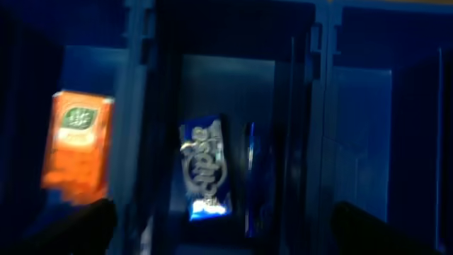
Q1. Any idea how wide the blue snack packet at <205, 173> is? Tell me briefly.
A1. Around 3.2 cm, I'd say.

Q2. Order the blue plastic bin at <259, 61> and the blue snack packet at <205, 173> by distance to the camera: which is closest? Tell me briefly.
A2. The blue snack packet is nearer the lens.

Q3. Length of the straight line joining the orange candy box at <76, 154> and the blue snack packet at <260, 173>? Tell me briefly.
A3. approx 12.2 cm

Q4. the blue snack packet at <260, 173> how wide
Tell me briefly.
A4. Something like 2.0 cm.

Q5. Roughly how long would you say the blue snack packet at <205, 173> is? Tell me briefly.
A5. It's 7.3 cm long.

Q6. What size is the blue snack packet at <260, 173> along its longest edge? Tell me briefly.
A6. Probably 7.1 cm.

